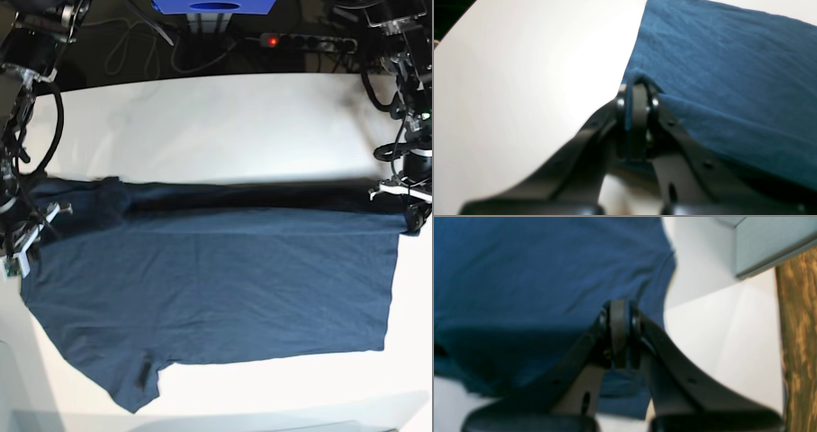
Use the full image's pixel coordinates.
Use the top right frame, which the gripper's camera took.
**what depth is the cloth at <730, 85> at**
It's 0.230 m away.

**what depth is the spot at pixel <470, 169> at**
It's 0.191 m away.

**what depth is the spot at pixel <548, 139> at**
It's 0.203 m away.

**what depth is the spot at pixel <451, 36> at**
It's 0.281 m away.

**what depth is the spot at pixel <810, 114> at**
It's 0.220 m away.

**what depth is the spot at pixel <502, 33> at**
It's 0.278 m away.

